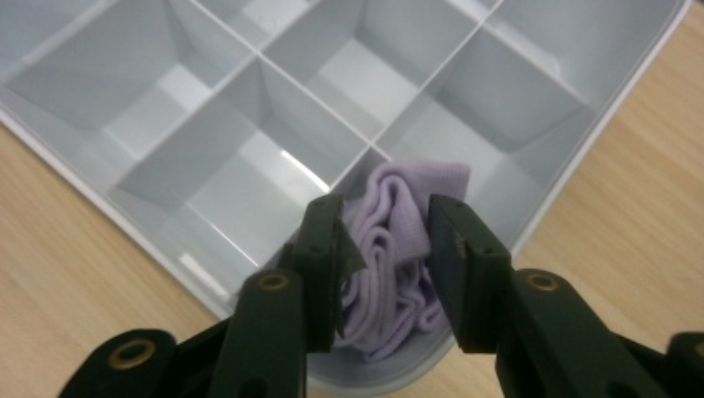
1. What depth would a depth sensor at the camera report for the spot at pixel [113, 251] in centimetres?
The scene depth at the spot at pixel [113, 251] is 18.1 centimeters.
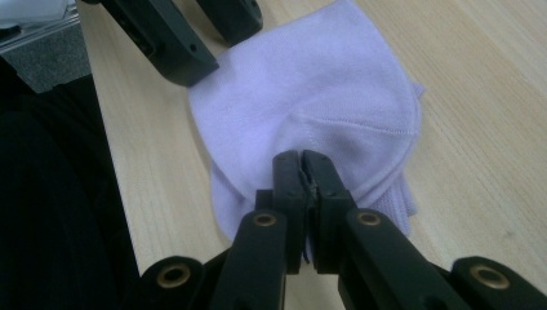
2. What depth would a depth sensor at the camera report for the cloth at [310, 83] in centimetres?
The scene depth at the cloth at [310, 83] is 9.8 centimeters.
